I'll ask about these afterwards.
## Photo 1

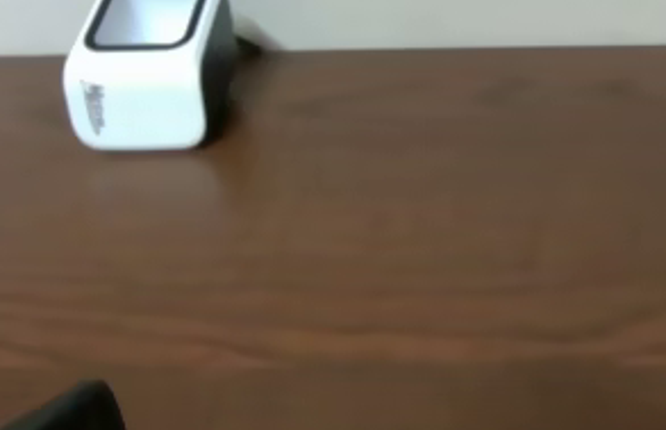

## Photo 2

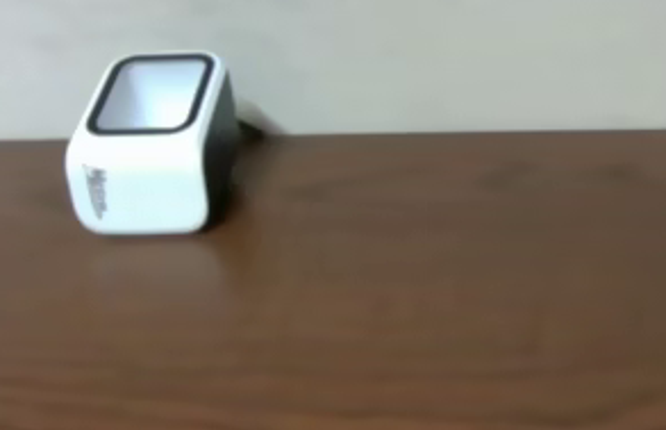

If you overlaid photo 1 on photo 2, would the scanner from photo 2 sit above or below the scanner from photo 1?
below

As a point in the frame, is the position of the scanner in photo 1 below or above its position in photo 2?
above

